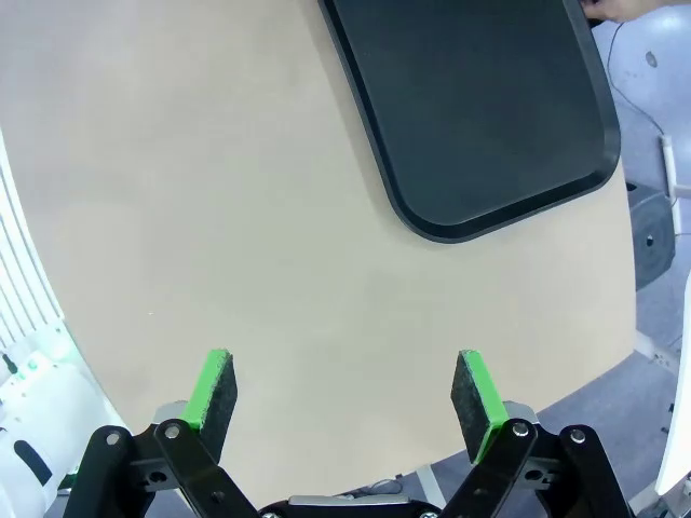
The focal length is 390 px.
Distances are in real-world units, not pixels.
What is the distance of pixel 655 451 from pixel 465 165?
2728mm

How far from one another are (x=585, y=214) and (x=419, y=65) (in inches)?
8.95

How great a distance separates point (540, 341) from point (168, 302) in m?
0.375

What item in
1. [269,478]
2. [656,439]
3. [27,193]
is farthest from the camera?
[656,439]

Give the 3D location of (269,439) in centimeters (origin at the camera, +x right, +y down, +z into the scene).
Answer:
(-7.9, 17.6, 36.9)

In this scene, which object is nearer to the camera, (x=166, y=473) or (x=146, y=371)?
(x=166, y=473)

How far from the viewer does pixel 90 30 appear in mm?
251

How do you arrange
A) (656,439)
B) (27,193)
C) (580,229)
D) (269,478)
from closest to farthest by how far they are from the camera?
(27,193)
(580,229)
(269,478)
(656,439)

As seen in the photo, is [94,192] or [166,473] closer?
[166,473]

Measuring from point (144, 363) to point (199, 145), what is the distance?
0.688 ft

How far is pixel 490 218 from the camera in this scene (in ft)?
1.090

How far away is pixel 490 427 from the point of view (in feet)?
0.308

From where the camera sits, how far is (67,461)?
1.190ft

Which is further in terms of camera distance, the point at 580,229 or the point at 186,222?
the point at 580,229

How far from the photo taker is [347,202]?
12.66 inches

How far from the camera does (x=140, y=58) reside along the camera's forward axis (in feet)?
0.879

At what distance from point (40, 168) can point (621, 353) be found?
26.90 inches

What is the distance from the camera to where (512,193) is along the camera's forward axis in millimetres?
333

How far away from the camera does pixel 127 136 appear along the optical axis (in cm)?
28.4

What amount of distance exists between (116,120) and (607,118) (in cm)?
47.4

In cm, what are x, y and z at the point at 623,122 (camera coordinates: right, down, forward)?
(113.0, -59.3, 123.0)

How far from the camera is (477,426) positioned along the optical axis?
0.339ft

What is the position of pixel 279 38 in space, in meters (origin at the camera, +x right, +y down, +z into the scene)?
(-0.056, -0.189, 0.280)
